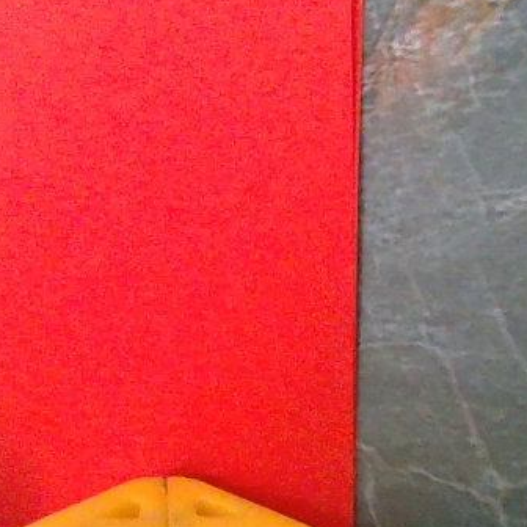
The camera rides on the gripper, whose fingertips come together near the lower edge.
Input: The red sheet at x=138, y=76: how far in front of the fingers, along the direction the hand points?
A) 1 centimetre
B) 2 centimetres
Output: A) 1 centimetre
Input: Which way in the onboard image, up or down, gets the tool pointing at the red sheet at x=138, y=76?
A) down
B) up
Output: B) up
